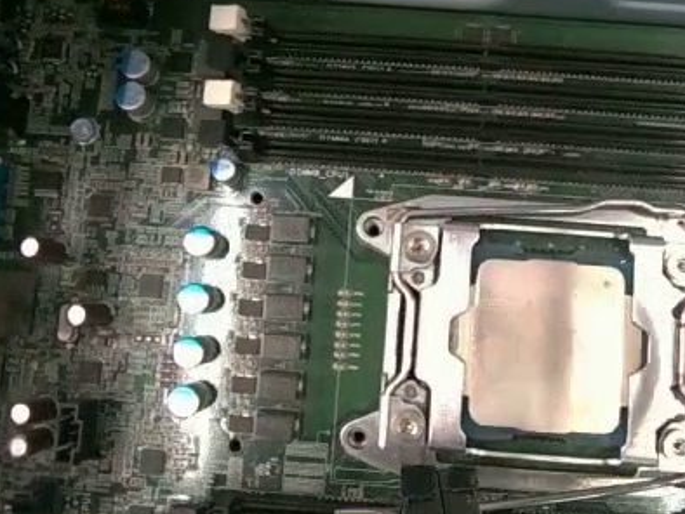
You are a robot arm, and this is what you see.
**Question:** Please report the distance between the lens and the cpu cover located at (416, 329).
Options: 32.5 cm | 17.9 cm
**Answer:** 17.9 cm

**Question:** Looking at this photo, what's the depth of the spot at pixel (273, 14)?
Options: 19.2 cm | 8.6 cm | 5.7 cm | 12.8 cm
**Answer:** 19.2 cm

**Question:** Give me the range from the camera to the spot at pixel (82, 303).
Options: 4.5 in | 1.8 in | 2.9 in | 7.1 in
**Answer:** 7.1 in

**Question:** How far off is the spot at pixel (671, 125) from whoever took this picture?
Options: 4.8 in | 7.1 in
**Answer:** 7.1 in

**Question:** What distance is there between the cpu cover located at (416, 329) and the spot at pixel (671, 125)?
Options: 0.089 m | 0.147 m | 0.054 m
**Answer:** 0.089 m

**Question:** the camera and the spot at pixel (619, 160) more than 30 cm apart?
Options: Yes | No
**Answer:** No

